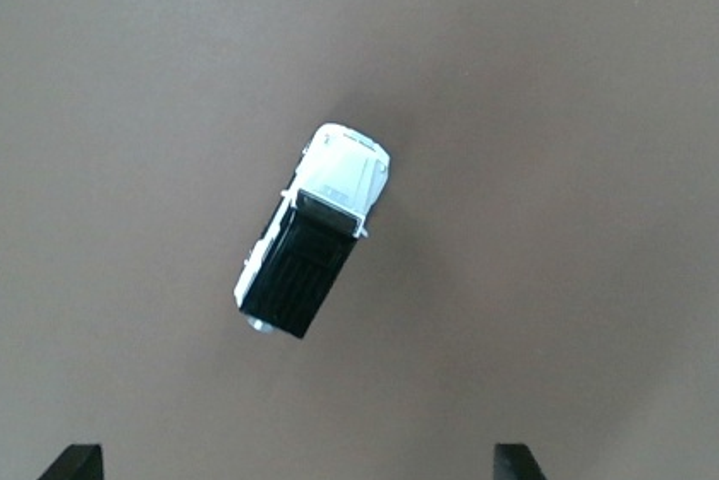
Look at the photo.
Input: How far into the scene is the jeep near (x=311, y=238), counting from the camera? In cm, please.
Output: 38.3
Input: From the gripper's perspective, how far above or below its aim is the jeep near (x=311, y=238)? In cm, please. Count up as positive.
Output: 2.4
